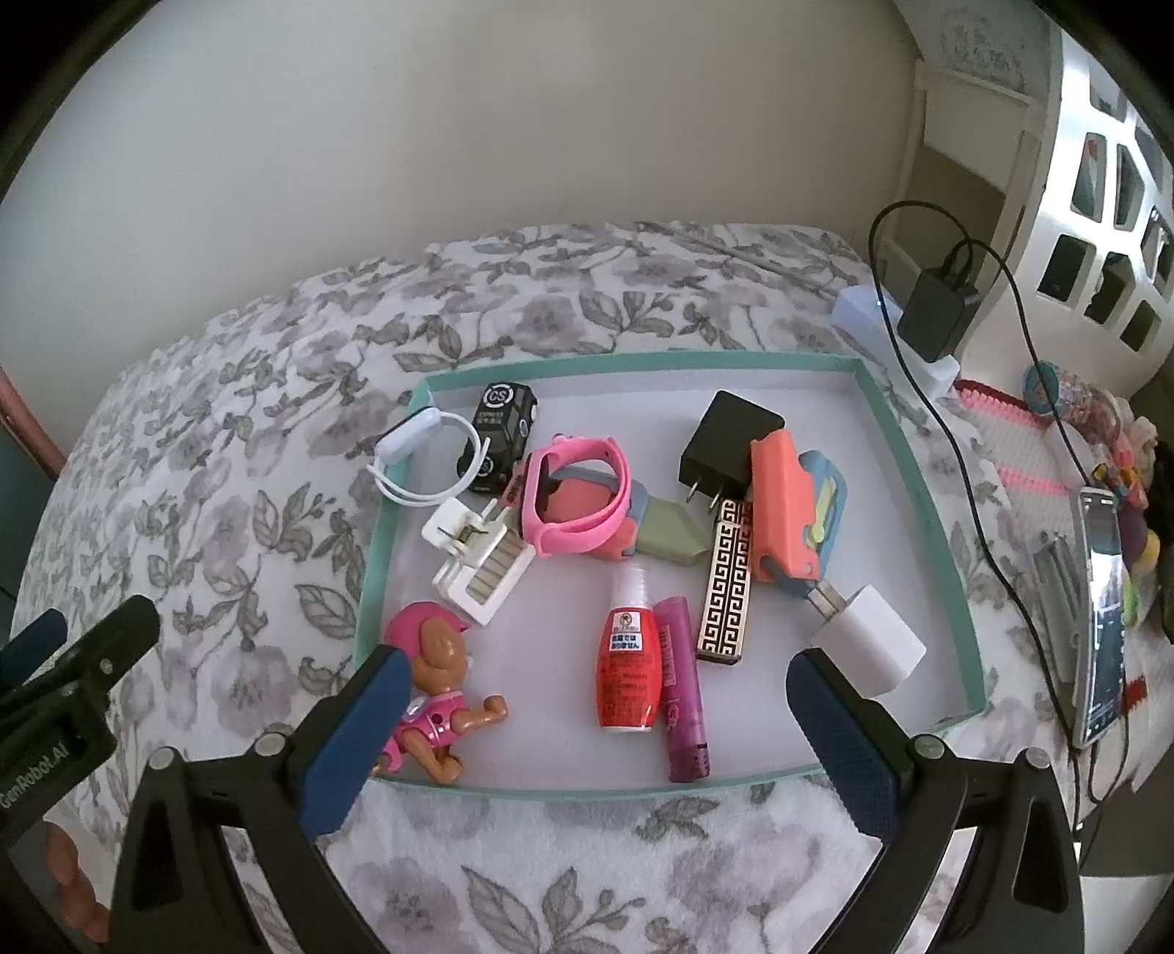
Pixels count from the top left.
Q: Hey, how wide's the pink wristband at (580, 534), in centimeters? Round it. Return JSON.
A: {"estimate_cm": 5}
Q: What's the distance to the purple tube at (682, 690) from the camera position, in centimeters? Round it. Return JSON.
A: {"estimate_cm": 17}
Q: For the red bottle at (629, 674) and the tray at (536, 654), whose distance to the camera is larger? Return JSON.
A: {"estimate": "tray"}
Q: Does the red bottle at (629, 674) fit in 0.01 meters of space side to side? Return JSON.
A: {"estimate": false}
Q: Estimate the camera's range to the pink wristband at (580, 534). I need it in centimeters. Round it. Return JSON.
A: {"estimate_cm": 19}
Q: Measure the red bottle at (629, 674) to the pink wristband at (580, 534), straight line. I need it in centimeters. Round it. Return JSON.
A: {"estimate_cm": 6}
